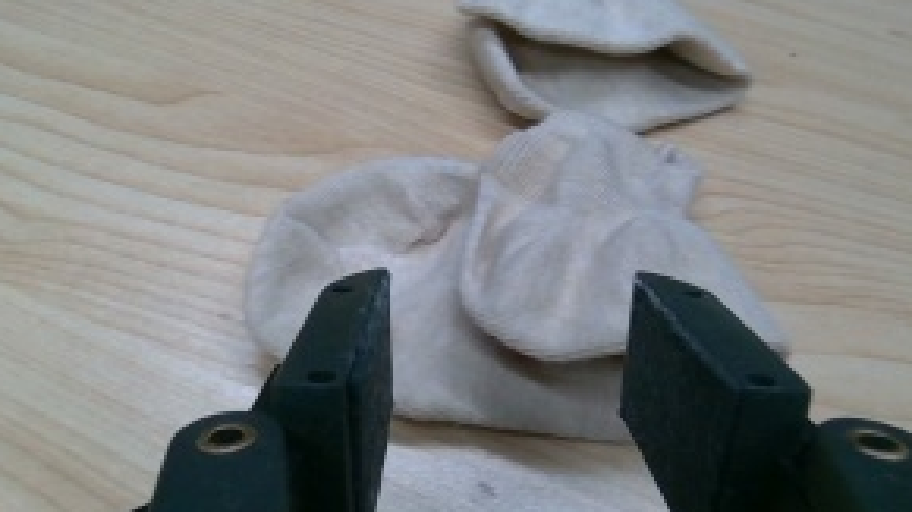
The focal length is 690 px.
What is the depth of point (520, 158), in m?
0.17
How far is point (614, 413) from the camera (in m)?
0.14
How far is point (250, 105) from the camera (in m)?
0.21
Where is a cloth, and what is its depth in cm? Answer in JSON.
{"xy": [586, 45], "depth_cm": 20.3}
